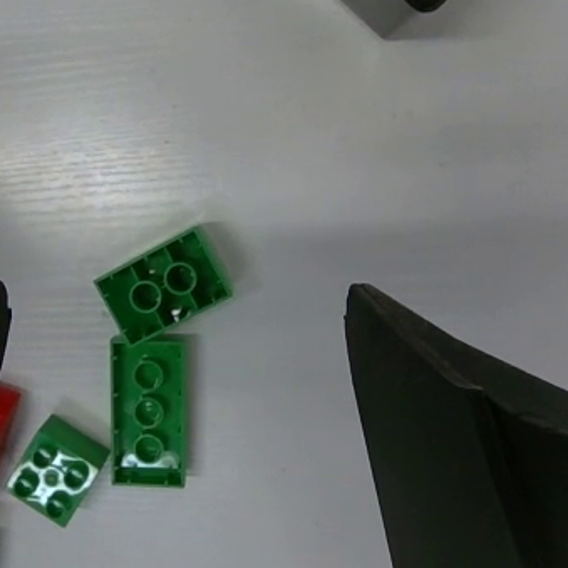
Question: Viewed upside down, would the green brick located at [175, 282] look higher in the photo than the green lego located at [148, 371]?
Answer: No.

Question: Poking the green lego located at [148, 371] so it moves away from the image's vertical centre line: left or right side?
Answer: Right.

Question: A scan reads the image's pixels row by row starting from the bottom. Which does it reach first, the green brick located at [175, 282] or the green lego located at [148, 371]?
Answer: The green lego.

